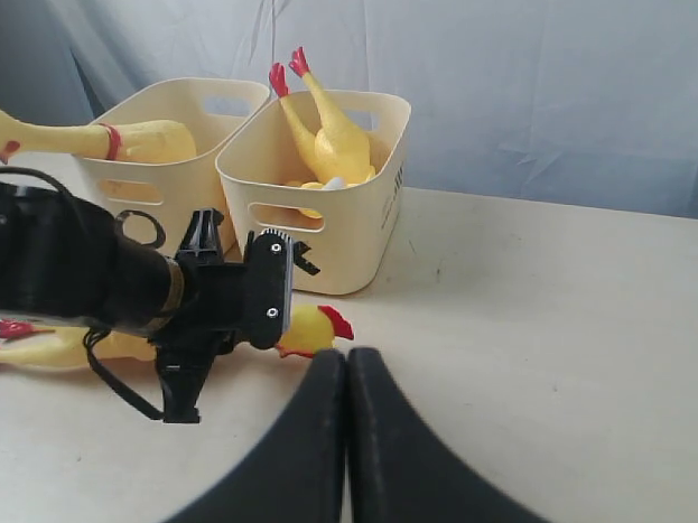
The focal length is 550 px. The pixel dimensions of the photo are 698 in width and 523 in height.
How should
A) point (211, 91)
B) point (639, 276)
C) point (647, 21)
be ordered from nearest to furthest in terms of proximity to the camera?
point (639, 276)
point (647, 21)
point (211, 91)

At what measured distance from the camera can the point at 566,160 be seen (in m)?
0.812

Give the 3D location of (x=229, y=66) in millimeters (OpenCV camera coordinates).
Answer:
(-201, -326, 915)

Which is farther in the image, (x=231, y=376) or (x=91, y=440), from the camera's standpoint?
(x=231, y=376)

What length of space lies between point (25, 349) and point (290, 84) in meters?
0.520

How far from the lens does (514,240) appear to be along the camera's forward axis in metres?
0.664

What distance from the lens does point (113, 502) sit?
42.9 cm

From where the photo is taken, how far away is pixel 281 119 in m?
0.682

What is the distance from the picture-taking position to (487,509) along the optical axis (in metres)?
0.064

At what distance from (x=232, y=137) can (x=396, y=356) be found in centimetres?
29.2

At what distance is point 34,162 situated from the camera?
88.7 centimetres

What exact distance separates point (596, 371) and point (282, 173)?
42.8 cm

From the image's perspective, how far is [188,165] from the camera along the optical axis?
559 millimetres

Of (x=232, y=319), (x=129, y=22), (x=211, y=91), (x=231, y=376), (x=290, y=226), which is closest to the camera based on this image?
(x=232, y=319)

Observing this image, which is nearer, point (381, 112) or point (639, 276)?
point (639, 276)

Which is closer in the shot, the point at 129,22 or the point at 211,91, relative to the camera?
the point at 211,91

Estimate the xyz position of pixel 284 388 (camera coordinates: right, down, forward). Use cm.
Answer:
(-5.9, 11.5, 50.6)

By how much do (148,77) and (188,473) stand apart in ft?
2.727

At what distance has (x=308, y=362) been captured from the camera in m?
0.528

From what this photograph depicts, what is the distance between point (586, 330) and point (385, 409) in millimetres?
507

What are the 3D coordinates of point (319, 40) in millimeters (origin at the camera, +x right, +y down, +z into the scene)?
(-44, -334, 826)

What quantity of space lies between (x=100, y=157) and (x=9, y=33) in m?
0.879

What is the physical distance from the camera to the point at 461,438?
457 mm
